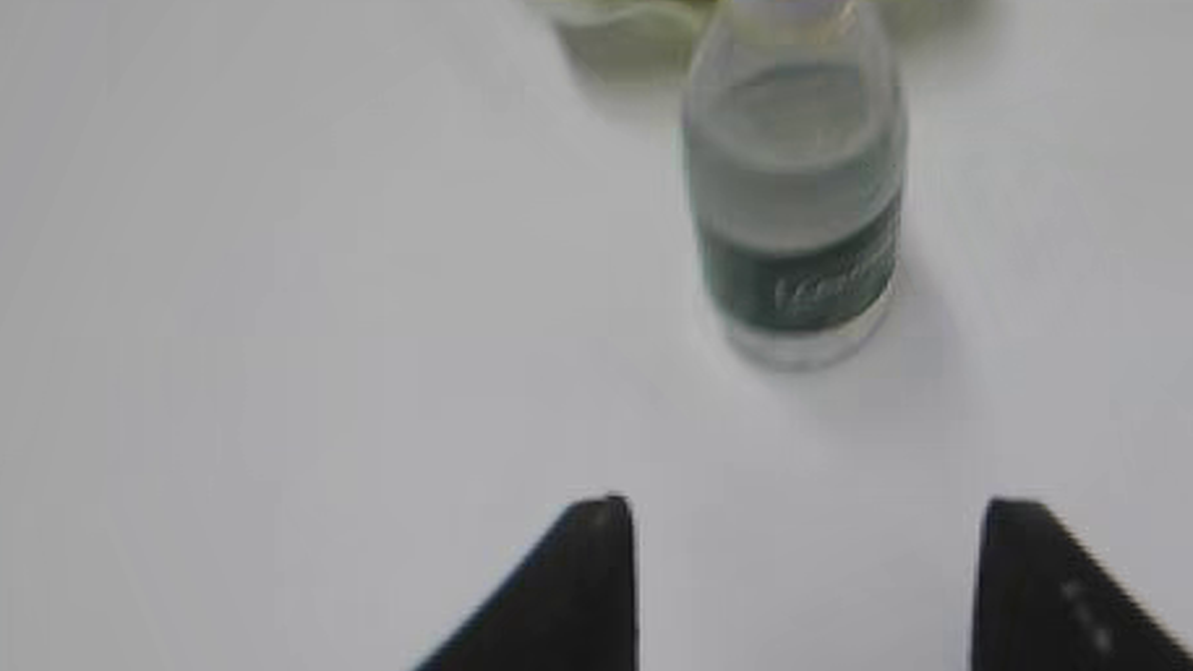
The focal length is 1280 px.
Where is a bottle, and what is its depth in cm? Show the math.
Position in the image: (794, 124)
Opposite edges: (682, 124), (903, 108)
Span in the image = sqrt((903 - 682)^2 + (124 - 108)^2) = 222 px
Real span: about 5.6 cm
Distance from the camera = focal length * real span / span in the image = 1280 * 5.6 / 222 = 32.3 cm
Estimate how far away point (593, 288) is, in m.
0.424
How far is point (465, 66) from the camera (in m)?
0.472
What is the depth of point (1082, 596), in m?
0.097
